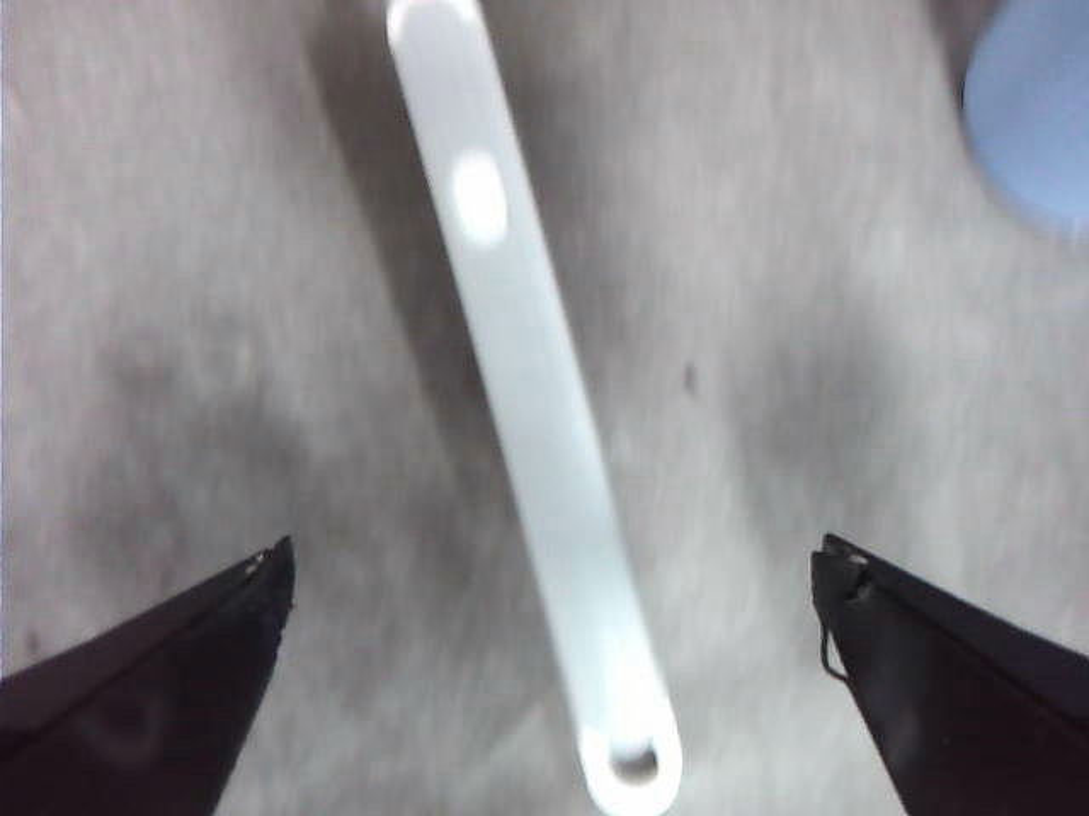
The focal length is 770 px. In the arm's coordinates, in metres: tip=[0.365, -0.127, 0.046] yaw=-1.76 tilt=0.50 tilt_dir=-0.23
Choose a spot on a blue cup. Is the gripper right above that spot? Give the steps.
Blue cup: at (1038, 102)
Where the gripper would land: (555, 560)
Error right in the image ~ 0.091 m
Error up in the image ~ 0.086 m
Image right, in the arm's axes = (cos(yaw), sin(yaw)) = (cos(-1.76), sin(-1.76)) = (-0.188, -0.982)
Image up, in the arm's axes = (-sin(yaw), cos(yaw)) = (0.982, -0.188)
Move = error right * image right + error up * image up = 0.091 * (-0.188, -0.982) + 0.086 * (0.982, -0.188) = (0.067, -0.106) m
Target = tip + move = (0.365, -0.127) + (0.067, -0.106) = (0.432, -0.233) m
Length of the move = sqrt(0.067**2 + (-0.106)**2) = 0.125 m
Lined up (within 0.02 m)? 0.125 >= 0.02, so no
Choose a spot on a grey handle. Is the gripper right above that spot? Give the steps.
Grey handle: at (536, 442)
Where the gripper would land: (555, 560)
Error right in the image ~ -0.004 m
Error up in the image ~ 0.023 m
Image right, in the arm's axes = (cos(yaw), sin(yaw)) = (cos(-1.76), sin(-1.76)) = (-0.188, -0.982)
Image up, in the arm's axes = (-sin(yaw), cos(yaw)) = (0.982, -0.188)
Move = error right * image right + error up * image up = -0.004 * (-0.188, -0.982) + 0.023 * (0.982, -0.188) = (0.023, 0.000) m
Target = tip + move = (0.365, -0.127) + (0.023, 0.000) = (0.388, -0.127) m
Length of the move = sqrt(0.023**2 + 0.000**2) = 0.023 m
Lined up (within 0.02 m)? 0.023 >= 0.02, so no
